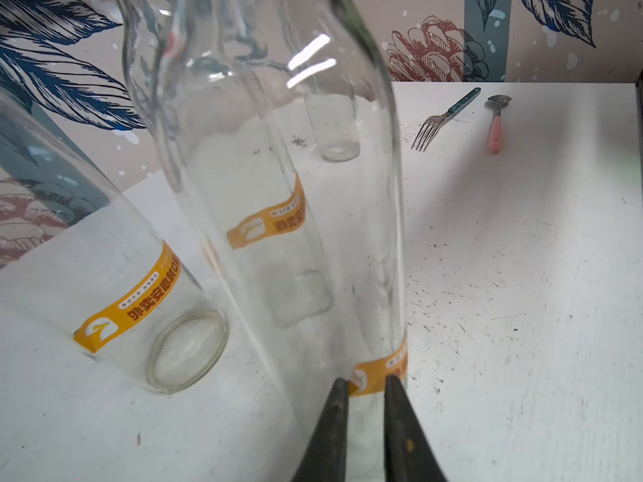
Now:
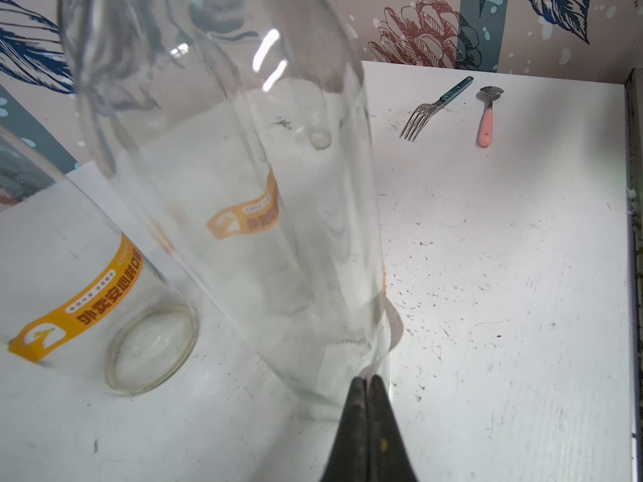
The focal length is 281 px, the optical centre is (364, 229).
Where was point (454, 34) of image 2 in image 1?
[460, 49]
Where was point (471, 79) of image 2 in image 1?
[478, 90]
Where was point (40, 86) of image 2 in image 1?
[88, 125]
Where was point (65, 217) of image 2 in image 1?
[119, 225]
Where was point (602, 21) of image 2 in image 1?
[606, 24]
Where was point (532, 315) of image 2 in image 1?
[549, 308]
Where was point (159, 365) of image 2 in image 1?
[194, 365]
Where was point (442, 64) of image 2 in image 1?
[450, 78]
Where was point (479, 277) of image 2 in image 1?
[493, 274]
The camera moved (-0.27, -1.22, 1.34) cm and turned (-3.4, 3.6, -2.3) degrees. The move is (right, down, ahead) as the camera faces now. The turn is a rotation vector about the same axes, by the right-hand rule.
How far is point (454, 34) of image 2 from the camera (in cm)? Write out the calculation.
Match in image 1: (460, 49)
Lens distortion: small, but non-square pixels can throw off triangulation
Estimated depth ≈ 58.1 cm
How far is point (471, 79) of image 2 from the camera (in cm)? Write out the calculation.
Match in image 1: (478, 90)
Lens distortion: small, but non-square pixels can throw off triangulation
Estimated depth ≈ 50.4 cm
